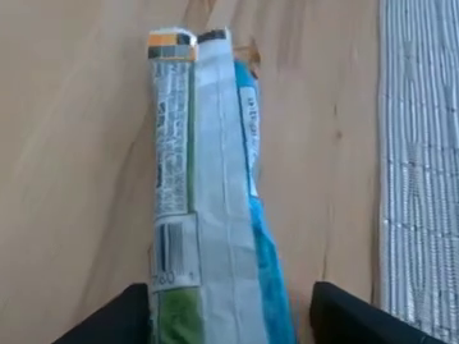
fingertips to the granola bar at pixel (210, 255), full move in tool frame pls
0.7 cm left; 1.8 cm up; 1.2 cm back
